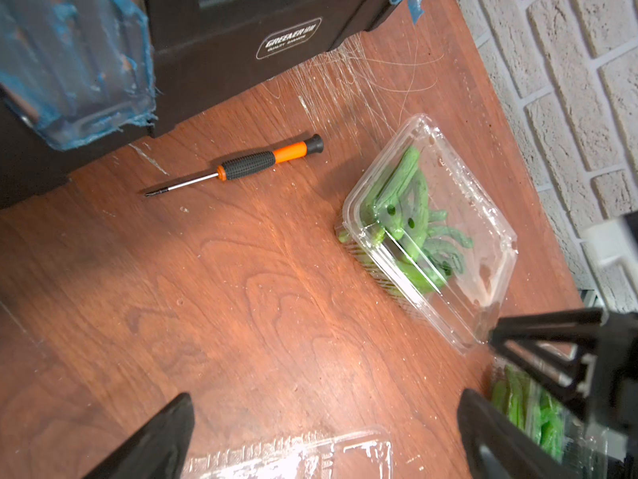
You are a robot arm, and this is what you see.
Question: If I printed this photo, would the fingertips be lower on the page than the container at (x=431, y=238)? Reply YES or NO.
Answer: YES.

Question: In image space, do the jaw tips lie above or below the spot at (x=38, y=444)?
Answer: Above.

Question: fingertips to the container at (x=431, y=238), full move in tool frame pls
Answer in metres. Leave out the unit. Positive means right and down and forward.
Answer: 0.101, 0.029, 0.179

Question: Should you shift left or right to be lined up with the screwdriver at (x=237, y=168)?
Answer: left

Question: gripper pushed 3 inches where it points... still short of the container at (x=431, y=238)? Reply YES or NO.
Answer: YES.

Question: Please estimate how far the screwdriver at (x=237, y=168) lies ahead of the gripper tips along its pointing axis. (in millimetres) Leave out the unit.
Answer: 144

